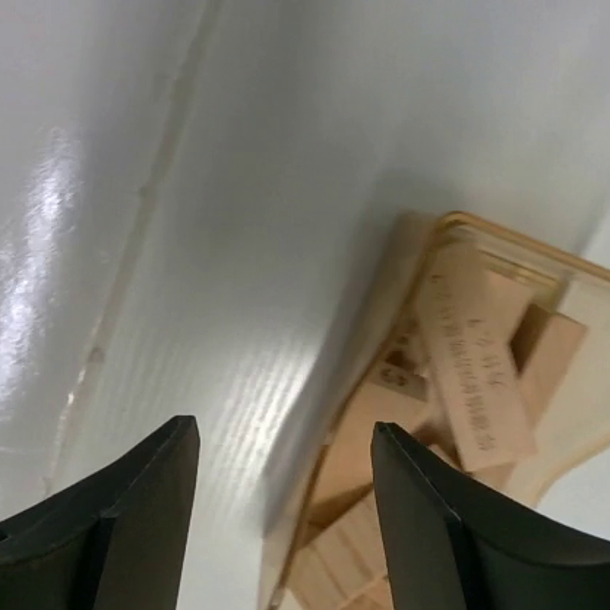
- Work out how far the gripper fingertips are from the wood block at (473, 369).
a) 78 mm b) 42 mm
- a) 78 mm
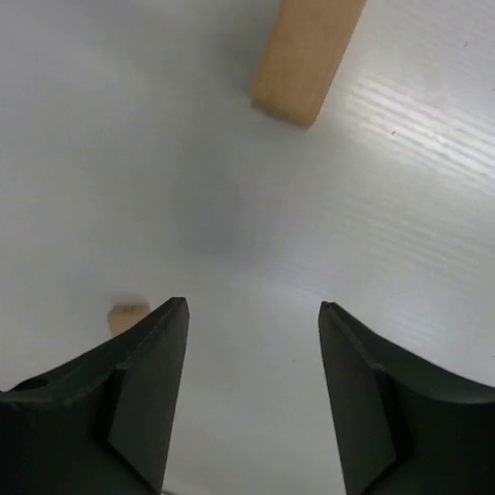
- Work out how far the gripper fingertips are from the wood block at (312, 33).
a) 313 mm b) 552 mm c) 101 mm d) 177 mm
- c) 101 mm
